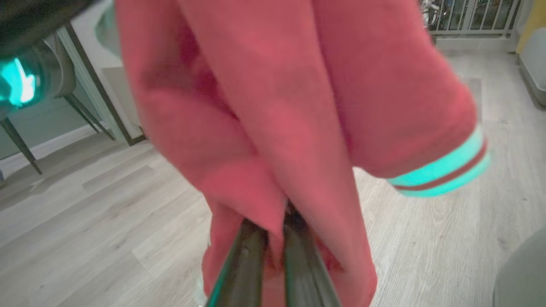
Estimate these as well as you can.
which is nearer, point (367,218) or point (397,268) point (397,268)
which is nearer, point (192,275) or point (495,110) point (192,275)
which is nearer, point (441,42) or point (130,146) point (130,146)
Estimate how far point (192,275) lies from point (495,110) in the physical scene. 178.9 centimetres
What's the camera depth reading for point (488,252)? 56.7 centimetres
